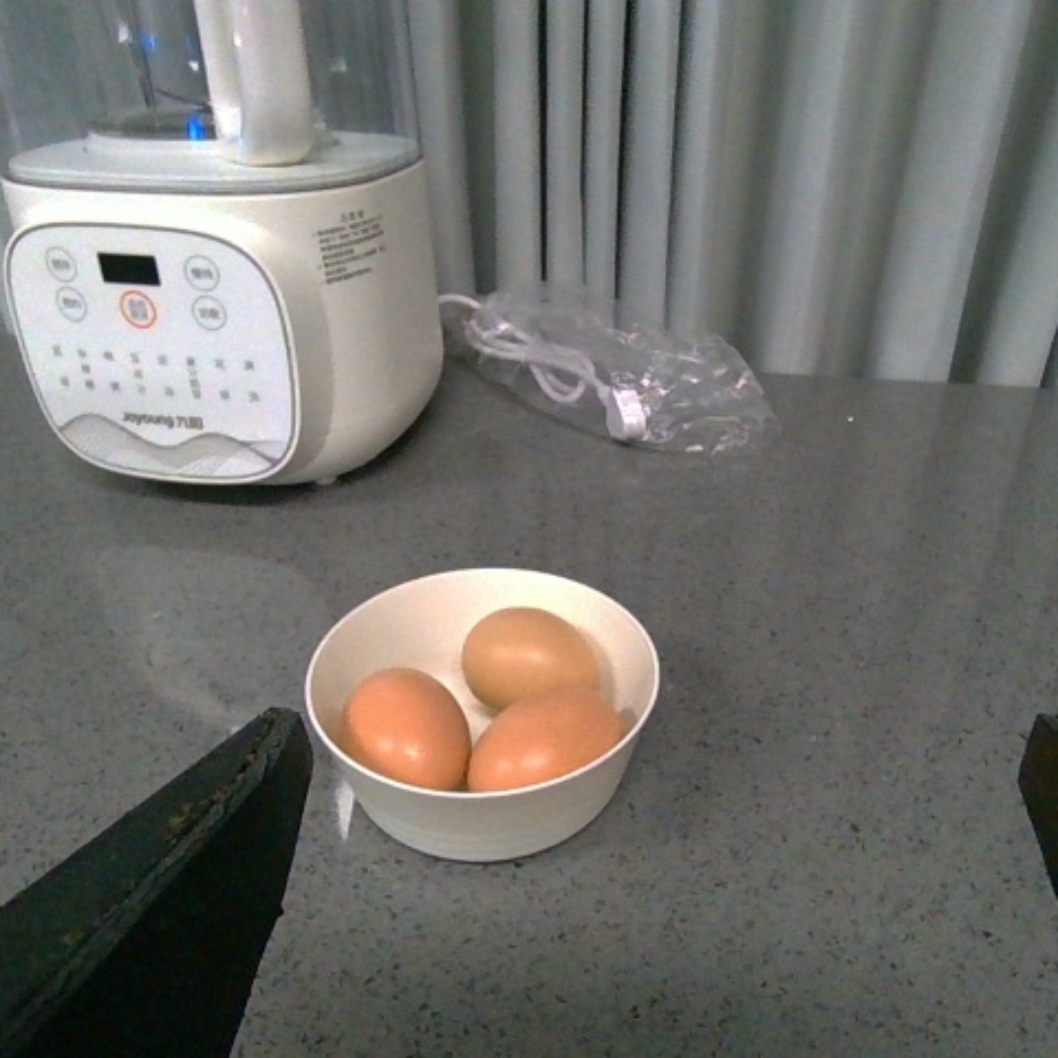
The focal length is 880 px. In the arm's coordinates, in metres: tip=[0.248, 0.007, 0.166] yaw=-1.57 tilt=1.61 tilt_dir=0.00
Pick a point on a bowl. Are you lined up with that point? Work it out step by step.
Bowl: pixel (417, 622)
Going straight down, the gripper lands: below the image
Error right in the image ~ -0.074 m
Error up in the image ~ 0.211 m
Image right, in the arm's axes = (cos(yaw), sin(yaw)) = (cos(-1.57), sin(-1.57)) = (0.001, -1.000)
Image up, in the arm's axes = (-sin(yaw), cos(yaw)) = (1.000, 0.001)
Move = error right * image right + error up * image up = -0.074 * (0.001, -1.000) + 0.211 * (1.000, 0.001) = (0.211, 0.074) m
Target = tip + move = (0.248, 0.007) + (0.211, 0.074) = (0.459, 0.081) m
Length of the move = sqrt(0.211**2 + 0.074**2) = 0.224 m
Lined up (within 0.02 m)? 0.224 >= 0.02, so no
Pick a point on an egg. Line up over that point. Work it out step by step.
Egg: pixel (404, 728)
Going straight down, the gripper lands: below the image
Error right in the image ~ -0.067 m
Error up in the image ~ 0.144 m
Image right, in the arm's axes = (cos(yaw), sin(yaw)) = (cos(-1.57), sin(-1.57)) = (0.001, -1.000)
Image up, in the arm's axes = (-sin(yaw), cos(yaw)) = (1.000, 0.001)
Move = error right * image right + error up * image up = -0.067 * (0.001, -1.000) + 0.144 * (1.000, 0.001) = (0.144, 0.067) m
Target = tip + move = (0.248, 0.007) + (0.144, 0.067) = (0.392, 0.074) m
Length of the move = sqrt(0.144**2 + 0.067**2) = 0.159 m
Already lined up (within 0.02 m)? 0.159 >= 0.02, so no
